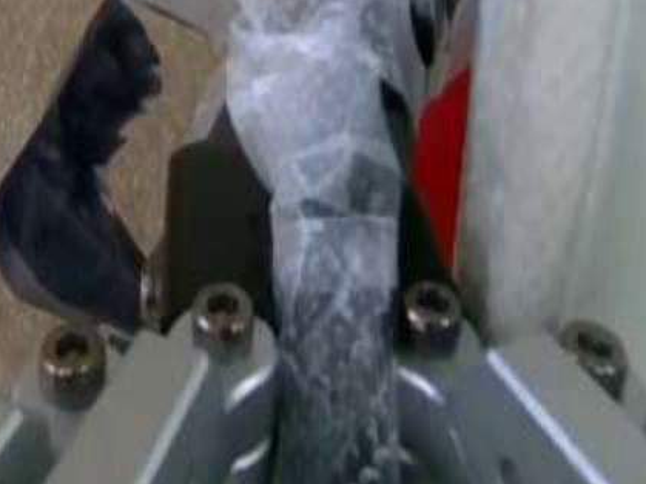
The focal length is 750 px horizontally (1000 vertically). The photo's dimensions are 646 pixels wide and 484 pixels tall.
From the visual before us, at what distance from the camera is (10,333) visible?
1.282 ft

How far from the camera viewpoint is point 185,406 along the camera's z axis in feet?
0.273

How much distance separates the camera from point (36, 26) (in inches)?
16.81

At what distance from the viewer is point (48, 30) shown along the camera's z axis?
0.430 m

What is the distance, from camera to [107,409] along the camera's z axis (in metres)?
0.082

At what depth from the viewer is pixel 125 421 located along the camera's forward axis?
8.0cm

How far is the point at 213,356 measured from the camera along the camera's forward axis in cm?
9.4
